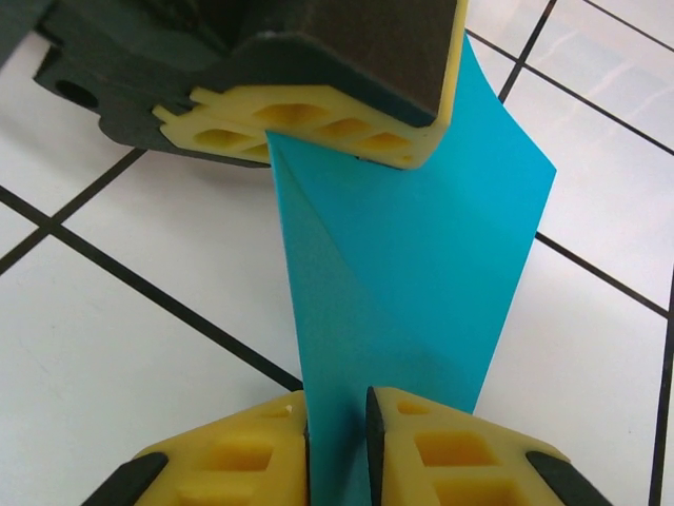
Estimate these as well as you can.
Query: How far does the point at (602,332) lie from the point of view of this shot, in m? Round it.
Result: Around 0.15 meters.
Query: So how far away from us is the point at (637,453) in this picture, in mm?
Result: Its depth is about 134 millimeters.
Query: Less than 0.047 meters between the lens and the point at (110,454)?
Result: No
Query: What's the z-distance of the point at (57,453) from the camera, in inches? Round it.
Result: Somewhere near 4 inches.
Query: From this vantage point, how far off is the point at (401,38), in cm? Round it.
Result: I'd estimate 6 centimeters.
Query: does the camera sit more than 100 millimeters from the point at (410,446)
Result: No
